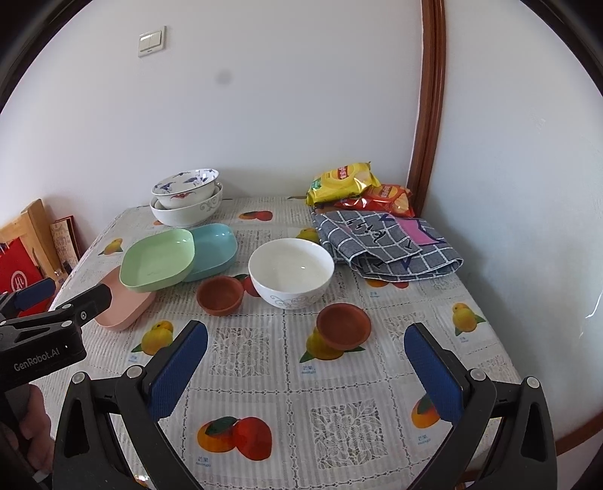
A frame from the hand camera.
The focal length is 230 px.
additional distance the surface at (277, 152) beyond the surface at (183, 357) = 52.3 cm
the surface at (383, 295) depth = 36.8 cm
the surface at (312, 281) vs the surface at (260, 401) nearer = the surface at (260, 401)
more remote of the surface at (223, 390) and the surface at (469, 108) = the surface at (469, 108)
